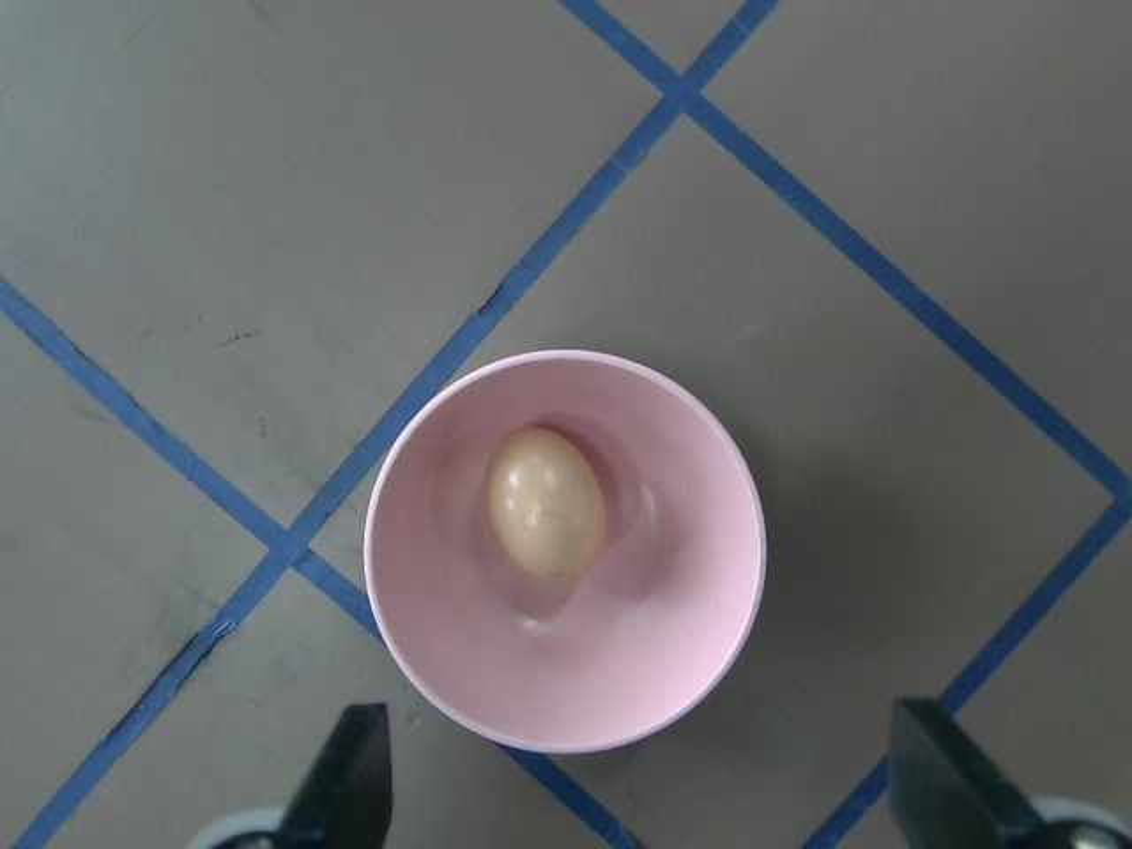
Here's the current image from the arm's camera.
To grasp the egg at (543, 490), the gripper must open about 0.044 m.
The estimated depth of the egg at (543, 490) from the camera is 0.300 m.
